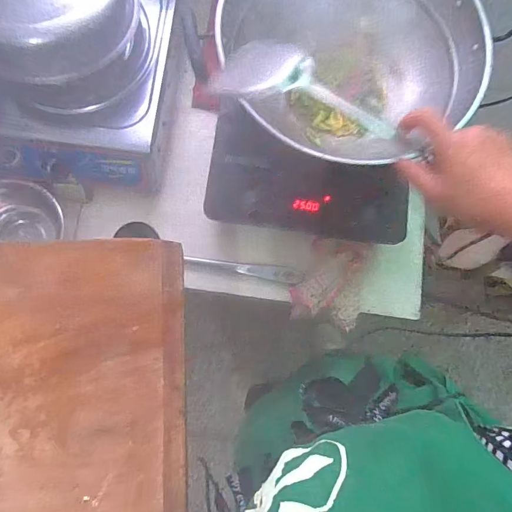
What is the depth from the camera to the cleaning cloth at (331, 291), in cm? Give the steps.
Edges: (361, 243), (343, 330)
Actual size parallel to the image plane: about 14.6 cm
Size in the image = sqrt((361 - 343)^2 + (330 - 243)^2) = 89 px
Focal length: about 370 px
Distance = focal length * actual size / size in the image = 370 * 14.6 / 89 = 60.7 cm
